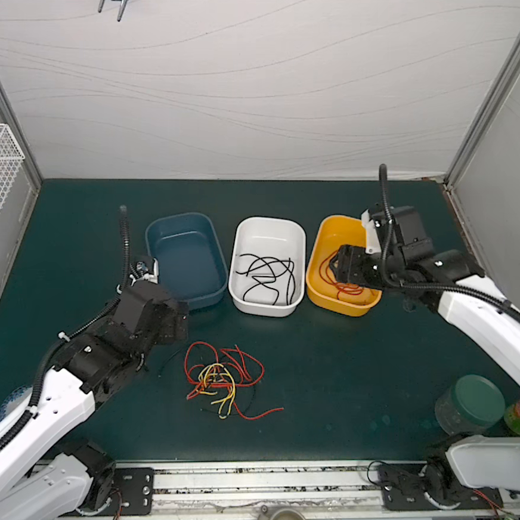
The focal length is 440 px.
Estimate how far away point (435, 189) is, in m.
1.247
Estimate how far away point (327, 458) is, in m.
0.794
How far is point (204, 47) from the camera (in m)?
0.948
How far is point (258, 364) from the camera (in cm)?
89.3
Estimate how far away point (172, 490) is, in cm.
76.2
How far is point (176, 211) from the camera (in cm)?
106.9
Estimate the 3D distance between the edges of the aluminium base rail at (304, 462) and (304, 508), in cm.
6.9
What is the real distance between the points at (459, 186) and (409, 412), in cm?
70.6
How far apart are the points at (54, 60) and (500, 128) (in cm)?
107.9
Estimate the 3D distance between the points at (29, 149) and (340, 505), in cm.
107.4
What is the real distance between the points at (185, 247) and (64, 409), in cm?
60.6
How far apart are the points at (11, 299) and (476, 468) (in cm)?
94.9
